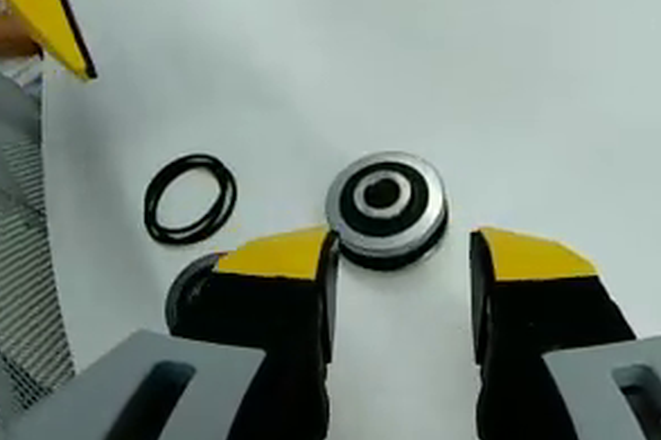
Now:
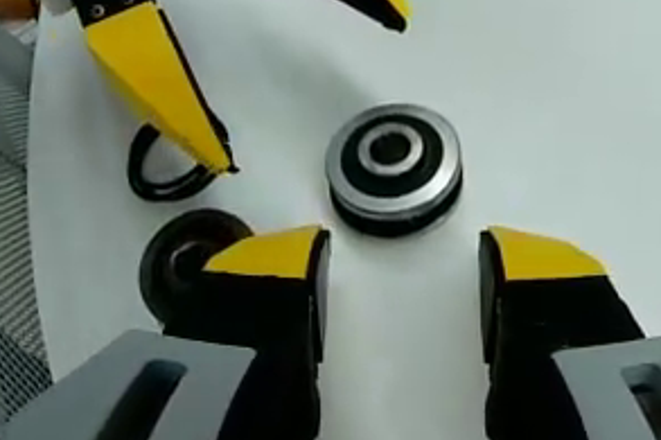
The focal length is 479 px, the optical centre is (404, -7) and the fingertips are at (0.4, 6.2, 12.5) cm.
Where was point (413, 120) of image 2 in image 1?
[402, 167]
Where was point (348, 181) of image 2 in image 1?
[346, 223]
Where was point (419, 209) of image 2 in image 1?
[410, 246]
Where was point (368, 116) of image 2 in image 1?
[362, 163]
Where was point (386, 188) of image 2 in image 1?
[380, 229]
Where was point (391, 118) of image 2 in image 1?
[382, 166]
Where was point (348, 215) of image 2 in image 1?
[347, 252]
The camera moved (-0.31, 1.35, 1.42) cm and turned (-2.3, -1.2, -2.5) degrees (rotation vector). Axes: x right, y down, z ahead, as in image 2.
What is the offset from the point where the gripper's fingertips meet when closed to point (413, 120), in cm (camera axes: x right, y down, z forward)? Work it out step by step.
Match in image 1: (402, 167)
Lens distortion: too large to triangulate
Estimated depth ~ 14.9 cm
Right of the camera ~ 0.3 cm
Down from the camera ~ 4.1 cm
From the fingertips = (right, down, depth) - fingertips = (0.3, 4.1, 14.9) - (0.4, 6.2, 12.5) = (-0.1, -2.1, 2.4) cm
Between the fingers? no
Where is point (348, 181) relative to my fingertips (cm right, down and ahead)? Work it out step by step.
Match in image 1: (346, 223)
Lens distortion: too large to triangulate
Estimated depth ~ 13.4 cm
Right of the camera ~ -1.7 cm
Down from the camera ~ 5.6 cm
From the fingertips = (right, down, depth) - fingertips = (-1.7, 5.6, 13.4) - (0.4, 6.2, 12.5) = (-2.1, -0.6, 0.9) cm
Between the fingers? maybe
